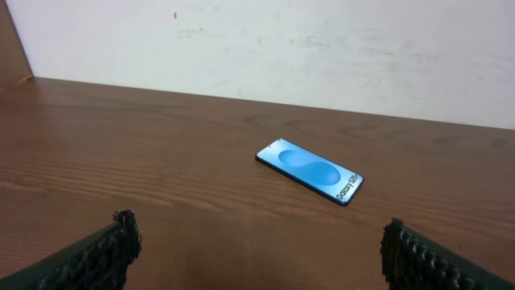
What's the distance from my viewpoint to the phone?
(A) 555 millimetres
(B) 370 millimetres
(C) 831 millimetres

(B) 370 millimetres

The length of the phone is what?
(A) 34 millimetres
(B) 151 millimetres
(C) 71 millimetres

(B) 151 millimetres

